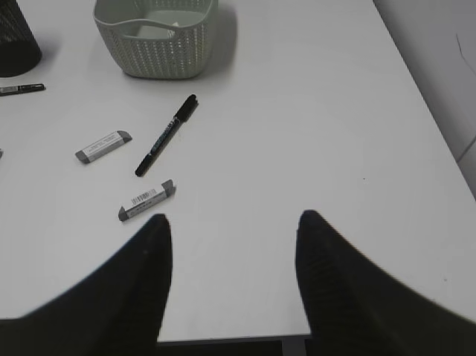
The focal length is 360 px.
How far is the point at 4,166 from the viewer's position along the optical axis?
0.421m

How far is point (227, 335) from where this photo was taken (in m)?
0.313

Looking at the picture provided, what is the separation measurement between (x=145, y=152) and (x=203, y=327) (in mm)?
210

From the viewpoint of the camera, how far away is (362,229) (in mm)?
373

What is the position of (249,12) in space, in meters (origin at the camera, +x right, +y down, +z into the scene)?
(0.017, -0.256, 0.616)

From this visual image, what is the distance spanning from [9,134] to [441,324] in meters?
0.503

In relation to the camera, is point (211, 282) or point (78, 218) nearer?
point (211, 282)

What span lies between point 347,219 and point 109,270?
33.1 cm

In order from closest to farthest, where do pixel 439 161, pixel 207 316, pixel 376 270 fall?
pixel 376 270
pixel 207 316
pixel 439 161

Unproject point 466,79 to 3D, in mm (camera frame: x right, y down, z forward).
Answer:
(266, -100, 432)

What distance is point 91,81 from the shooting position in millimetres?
510

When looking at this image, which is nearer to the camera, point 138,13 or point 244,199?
point 244,199

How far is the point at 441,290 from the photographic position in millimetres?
336

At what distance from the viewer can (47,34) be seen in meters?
0.577

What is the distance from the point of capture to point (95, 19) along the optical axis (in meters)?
0.442

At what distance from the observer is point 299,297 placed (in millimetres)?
332

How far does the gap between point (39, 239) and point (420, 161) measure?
0.422 metres
